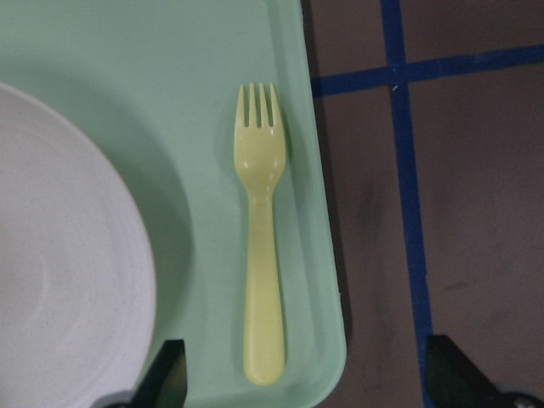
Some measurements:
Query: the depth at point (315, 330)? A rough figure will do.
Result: I'd say 22 centimetres.
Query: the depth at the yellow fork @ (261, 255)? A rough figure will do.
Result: I'd say 21 centimetres.
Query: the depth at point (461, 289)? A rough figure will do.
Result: I'd say 22 centimetres.
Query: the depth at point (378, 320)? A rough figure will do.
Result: I'd say 22 centimetres.
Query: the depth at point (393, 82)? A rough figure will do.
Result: I'd say 21 centimetres.
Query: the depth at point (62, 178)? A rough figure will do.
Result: I'd say 20 centimetres.
